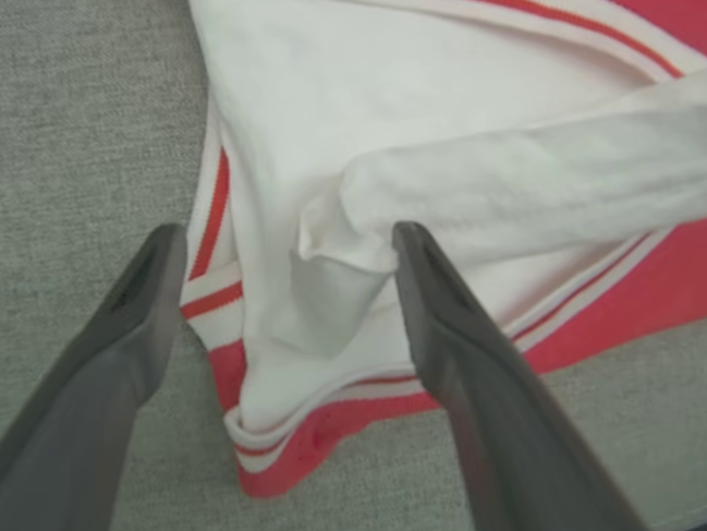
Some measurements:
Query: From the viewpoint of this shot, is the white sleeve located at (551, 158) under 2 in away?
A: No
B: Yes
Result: A
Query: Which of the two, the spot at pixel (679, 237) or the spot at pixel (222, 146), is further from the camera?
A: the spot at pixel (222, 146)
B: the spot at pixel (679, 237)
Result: B
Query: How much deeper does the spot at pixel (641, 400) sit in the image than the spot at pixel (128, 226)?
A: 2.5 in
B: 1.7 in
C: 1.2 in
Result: B
